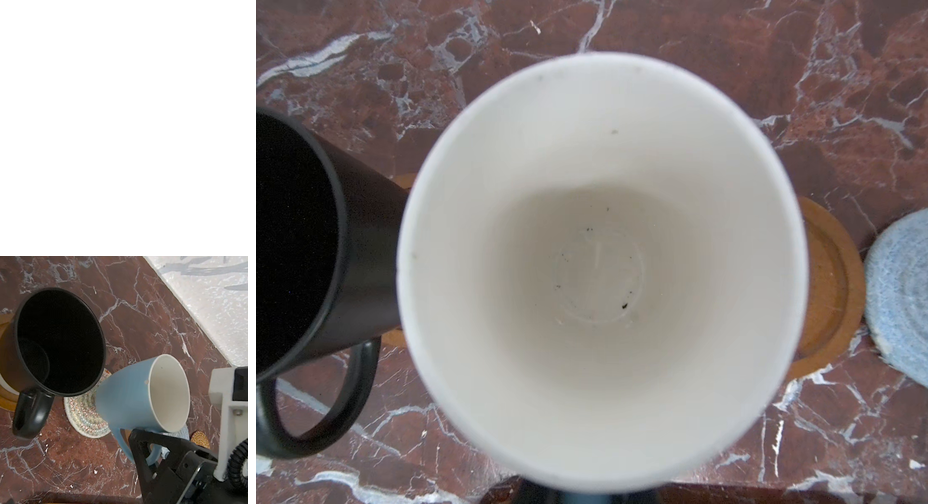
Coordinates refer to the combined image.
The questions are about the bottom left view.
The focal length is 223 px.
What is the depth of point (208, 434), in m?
0.591
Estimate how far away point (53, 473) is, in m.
0.286
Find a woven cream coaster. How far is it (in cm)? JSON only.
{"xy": [83, 418], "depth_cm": 31.7}
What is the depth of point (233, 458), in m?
0.161
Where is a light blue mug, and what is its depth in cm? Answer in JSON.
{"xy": [141, 397], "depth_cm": 22.9}
